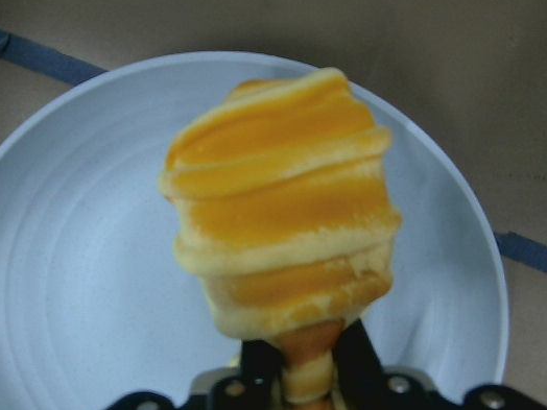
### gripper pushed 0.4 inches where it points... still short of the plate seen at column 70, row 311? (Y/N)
Y

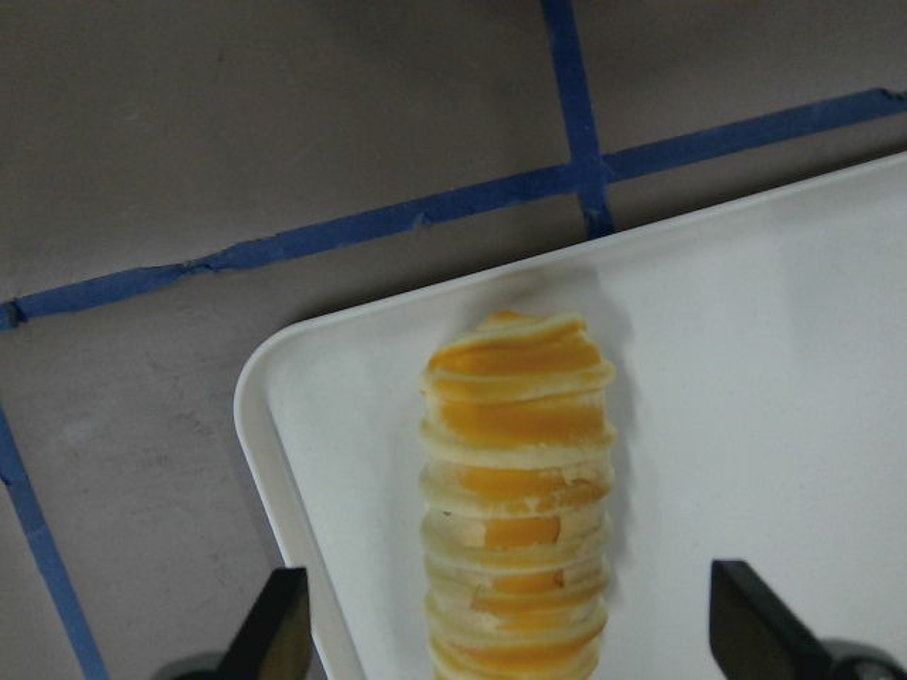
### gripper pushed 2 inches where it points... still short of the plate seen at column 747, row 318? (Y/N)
Y

